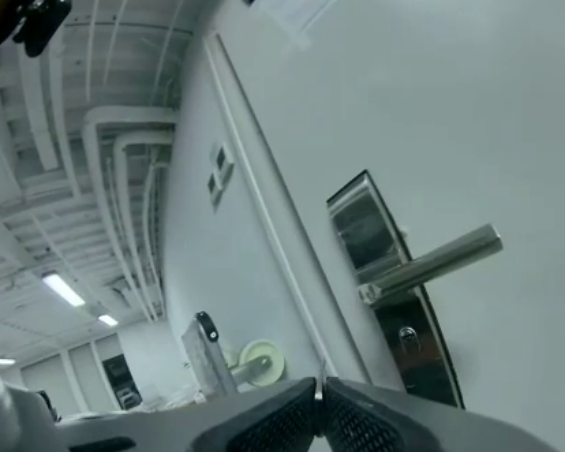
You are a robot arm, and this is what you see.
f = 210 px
<question>Does point (348, 365) or point (482, 251) sit farther from the camera?</question>
<answer>Point (348, 365)</answer>
<question>keyhole visible?</question>
<answer>Yes</answer>
<question>Give the depth of point (328, 92) relative to the camera.</question>
<answer>10.6 inches</answer>
